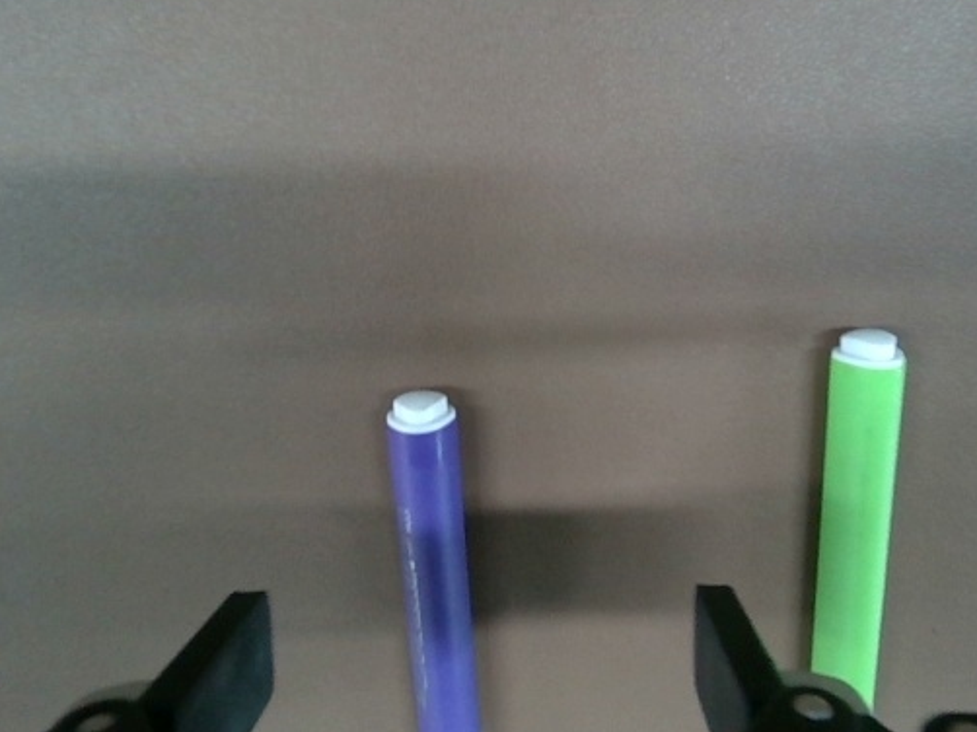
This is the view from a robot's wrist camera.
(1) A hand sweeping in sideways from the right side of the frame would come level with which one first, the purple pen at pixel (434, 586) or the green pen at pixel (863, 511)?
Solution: the green pen
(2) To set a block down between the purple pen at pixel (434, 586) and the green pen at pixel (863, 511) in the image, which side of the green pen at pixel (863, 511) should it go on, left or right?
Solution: left
